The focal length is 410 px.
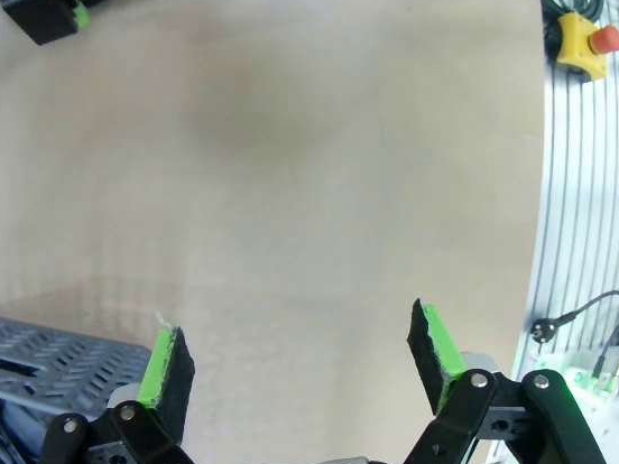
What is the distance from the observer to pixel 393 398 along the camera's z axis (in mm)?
323

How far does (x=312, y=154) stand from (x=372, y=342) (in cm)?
15.5

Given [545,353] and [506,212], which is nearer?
[506,212]

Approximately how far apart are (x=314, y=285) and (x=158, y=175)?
14.1cm

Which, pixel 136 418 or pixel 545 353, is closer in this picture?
pixel 136 418

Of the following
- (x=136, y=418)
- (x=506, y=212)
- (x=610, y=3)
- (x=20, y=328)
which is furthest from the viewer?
(x=610, y=3)

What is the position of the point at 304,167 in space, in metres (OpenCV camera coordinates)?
(-0.004, -0.047, 0.293)

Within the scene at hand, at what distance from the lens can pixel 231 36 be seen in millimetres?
276

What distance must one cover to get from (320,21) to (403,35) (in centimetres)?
6.8

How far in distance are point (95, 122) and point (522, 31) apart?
1.226 ft

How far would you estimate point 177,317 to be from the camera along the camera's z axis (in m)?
0.291

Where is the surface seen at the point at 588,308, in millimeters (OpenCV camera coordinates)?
(428, 119, 516)

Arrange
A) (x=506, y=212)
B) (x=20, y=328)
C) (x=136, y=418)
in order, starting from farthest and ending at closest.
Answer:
1. (x=506, y=212)
2. (x=20, y=328)
3. (x=136, y=418)

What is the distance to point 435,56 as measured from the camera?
0.300 meters

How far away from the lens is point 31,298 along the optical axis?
27.1 centimetres

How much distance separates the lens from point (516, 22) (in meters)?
0.308

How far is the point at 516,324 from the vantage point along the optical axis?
1.098ft

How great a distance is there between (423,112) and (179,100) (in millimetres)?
186

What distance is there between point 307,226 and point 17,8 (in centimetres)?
24.6

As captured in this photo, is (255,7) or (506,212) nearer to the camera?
(255,7)

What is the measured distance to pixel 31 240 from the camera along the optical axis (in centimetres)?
26.8

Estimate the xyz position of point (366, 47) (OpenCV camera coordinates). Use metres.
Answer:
(0.044, -0.143, 0.291)

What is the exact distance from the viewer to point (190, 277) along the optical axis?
0.289 meters
